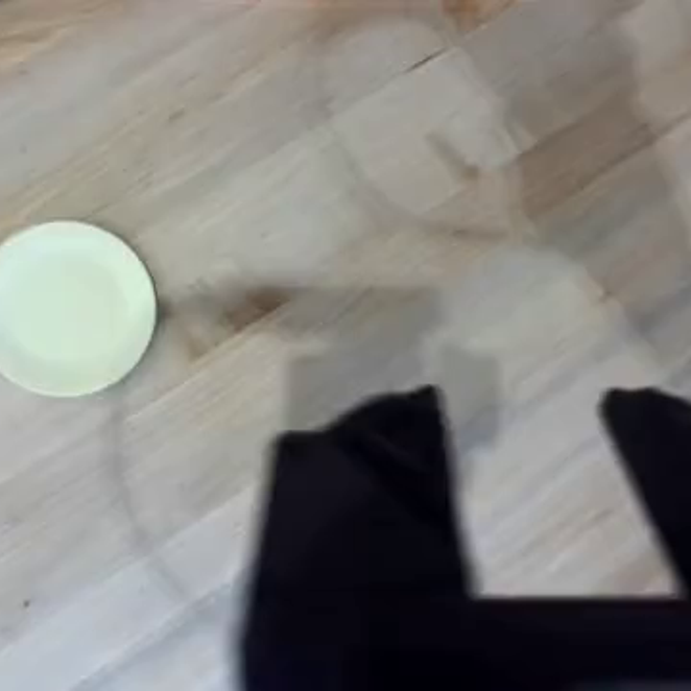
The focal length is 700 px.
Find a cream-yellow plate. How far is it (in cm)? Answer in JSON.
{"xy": [64, 304], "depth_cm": 46.3}
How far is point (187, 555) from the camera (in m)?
0.470
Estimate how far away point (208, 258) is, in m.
0.474
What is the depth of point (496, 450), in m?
0.493
